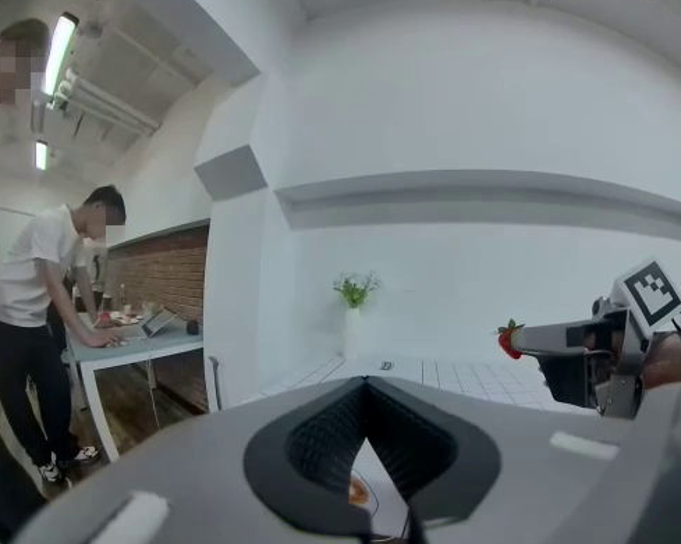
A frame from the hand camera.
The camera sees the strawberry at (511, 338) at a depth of 17.5 centimeters.
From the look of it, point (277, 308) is 96.0 centimeters from the camera.
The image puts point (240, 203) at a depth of 96.6 centimeters.
